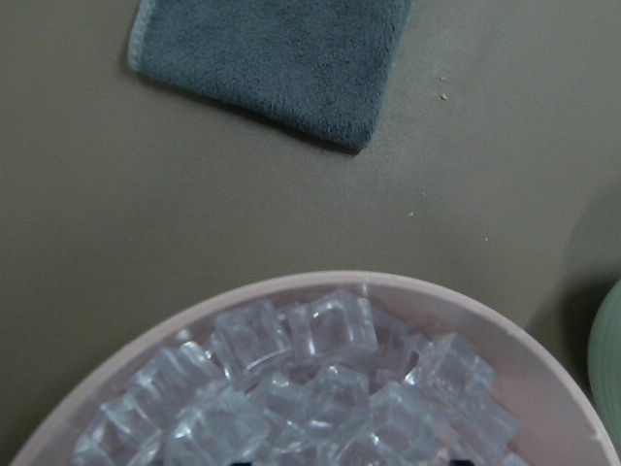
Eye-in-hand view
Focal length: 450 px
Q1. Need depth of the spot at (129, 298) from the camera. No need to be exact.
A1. 0.21 m

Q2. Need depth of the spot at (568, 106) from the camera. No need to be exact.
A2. 0.27 m

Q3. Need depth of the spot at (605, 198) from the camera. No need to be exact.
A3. 0.27 m

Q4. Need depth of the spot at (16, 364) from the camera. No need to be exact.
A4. 0.20 m

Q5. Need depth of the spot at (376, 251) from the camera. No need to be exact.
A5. 0.24 m

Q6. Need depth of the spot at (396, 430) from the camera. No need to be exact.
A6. 0.17 m

